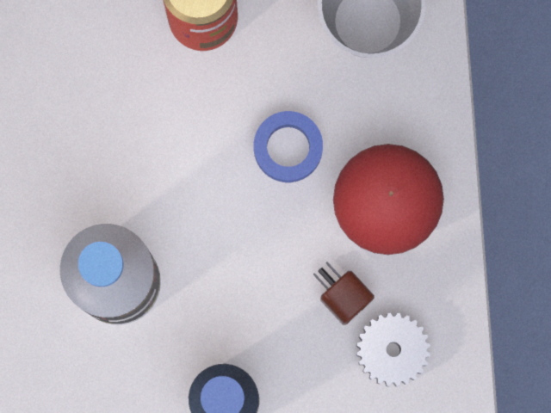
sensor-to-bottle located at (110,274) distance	1.71 meters
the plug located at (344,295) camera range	1.87 meters
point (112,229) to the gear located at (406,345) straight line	0.26 meters
